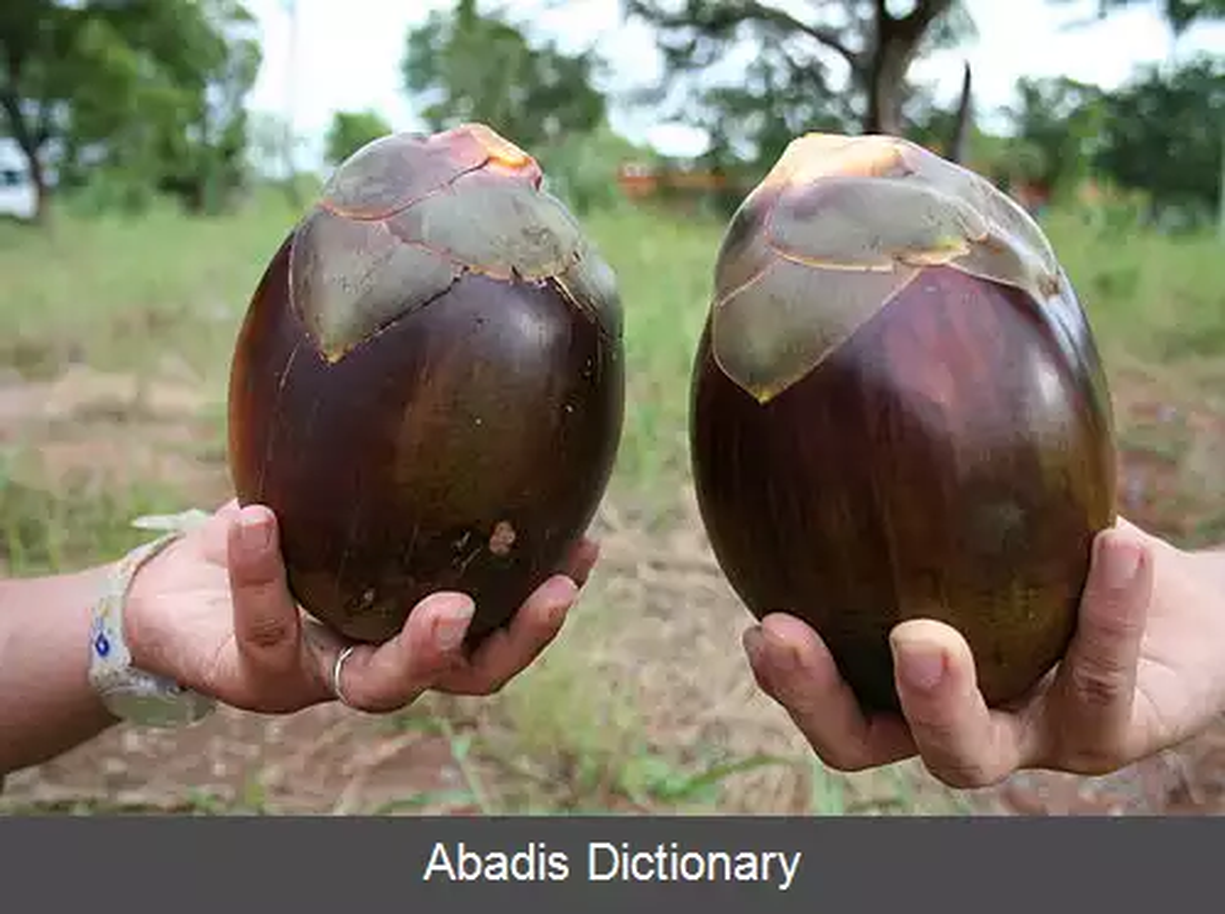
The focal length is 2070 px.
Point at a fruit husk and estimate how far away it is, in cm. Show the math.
Position in the image: (902, 415)
Opposite edges: (824, 135), (995, 704)
Apparent size = sqrt((995 - 824)**2 + (704 - 135)**2) = 594 px
True size ~ 17.0 cm
Distance = focal length * true size / apparent size = 2070 * 17.0 / 594 = 59.2 cm
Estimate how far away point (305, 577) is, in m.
0.625
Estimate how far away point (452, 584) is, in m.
0.621
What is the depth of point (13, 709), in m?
0.791
